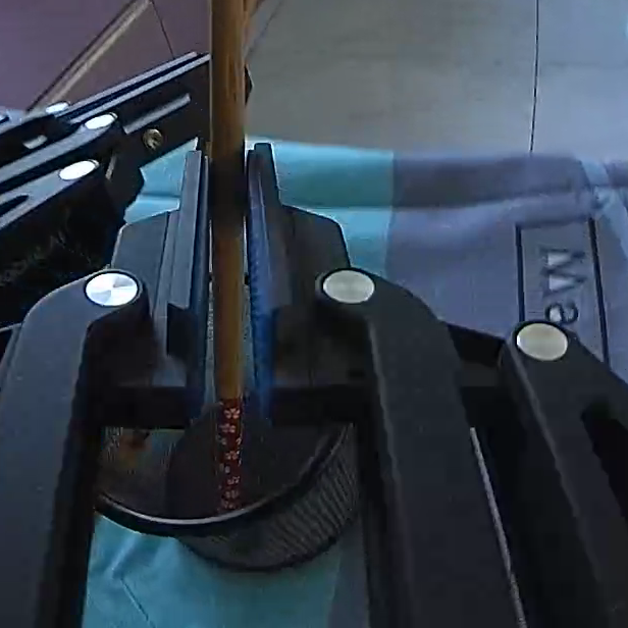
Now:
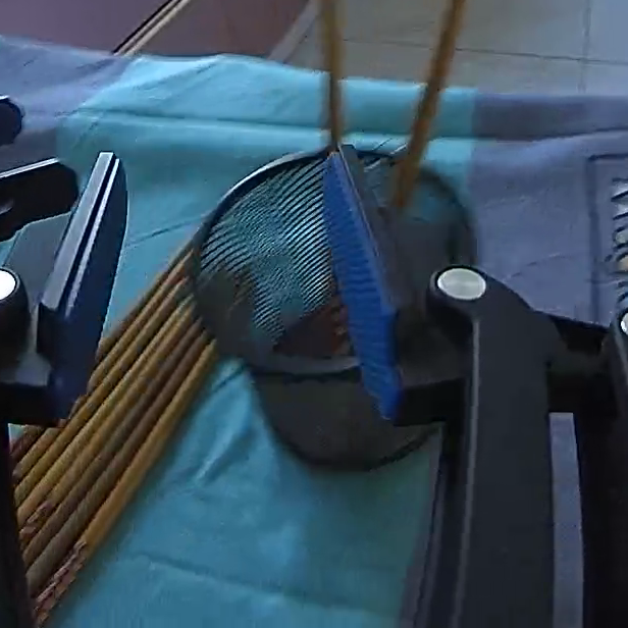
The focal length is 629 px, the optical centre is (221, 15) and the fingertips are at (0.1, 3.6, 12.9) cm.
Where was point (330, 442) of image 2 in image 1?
[239, 544]
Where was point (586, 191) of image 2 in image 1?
[516, 263]
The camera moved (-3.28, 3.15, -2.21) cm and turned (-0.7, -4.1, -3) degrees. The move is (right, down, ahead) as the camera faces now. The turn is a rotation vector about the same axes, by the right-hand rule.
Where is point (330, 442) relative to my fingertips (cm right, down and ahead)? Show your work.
Match in image 1: (239, 544)
Lens distortion: too large to triangulate
Estimated depth ≈ 17.9 cm
Right of the camera ≈ 3.8 cm
Down from the camera ≈ 14.8 cm
From the fingertips = (right, down, depth) - fingertips = (3.8, 14.8, 17.9) - (0.1, 3.6, 12.9) = (3.7, 11.2, 5.0) cm
Would closing now pinch that exact spot? no
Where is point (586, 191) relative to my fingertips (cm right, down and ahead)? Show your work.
Match in image 1: (516, 263)
Lens distortion: too large to triangulate
Estimated depth ≈ 25.8 cm
Right of the camera ≈ 17.7 cm
Down from the camera ≈ 8.5 cm
From the fingertips = (right, down, depth) - fingertips = (17.7, 8.5, 25.8) - (0.1, 3.6, 12.9) = (17.6, 4.9, 12.9) cm
Would closing now pinch that exact spot? no
